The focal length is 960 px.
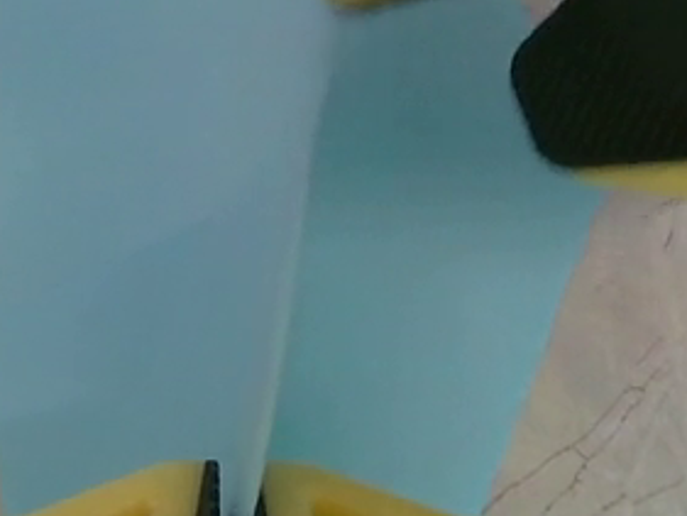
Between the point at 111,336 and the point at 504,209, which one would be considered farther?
the point at 504,209

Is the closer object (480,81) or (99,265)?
(99,265)

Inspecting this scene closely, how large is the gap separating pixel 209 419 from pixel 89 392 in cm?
1.5

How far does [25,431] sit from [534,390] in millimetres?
66

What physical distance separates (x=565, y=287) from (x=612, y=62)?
5.2 cm

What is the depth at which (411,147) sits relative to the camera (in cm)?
14.5

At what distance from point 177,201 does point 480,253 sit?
4.4 centimetres

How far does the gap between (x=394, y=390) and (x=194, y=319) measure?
0.091 ft

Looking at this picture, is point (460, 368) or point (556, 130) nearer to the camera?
point (556, 130)

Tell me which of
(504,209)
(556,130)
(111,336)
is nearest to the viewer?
(556,130)

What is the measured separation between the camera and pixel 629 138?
0.091 m

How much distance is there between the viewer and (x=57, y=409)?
118mm

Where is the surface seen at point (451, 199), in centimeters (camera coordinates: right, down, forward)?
(1.5, -0.9, 14.3)

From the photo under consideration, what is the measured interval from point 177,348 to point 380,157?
42 mm

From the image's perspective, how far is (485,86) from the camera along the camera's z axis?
15.3cm

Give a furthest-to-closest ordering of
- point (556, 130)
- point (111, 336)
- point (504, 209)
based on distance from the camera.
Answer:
point (504, 209) > point (111, 336) > point (556, 130)

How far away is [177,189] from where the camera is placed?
13.3 centimetres

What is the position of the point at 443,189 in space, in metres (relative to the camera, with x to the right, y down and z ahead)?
(0.014, -0.010, 0.143)

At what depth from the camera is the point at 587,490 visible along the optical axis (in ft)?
0.422

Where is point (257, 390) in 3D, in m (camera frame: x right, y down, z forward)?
(-0.011, 0.016, 0.123)

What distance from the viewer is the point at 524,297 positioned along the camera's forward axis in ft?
0.454

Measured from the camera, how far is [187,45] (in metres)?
0.142

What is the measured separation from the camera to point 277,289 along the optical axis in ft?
0.423
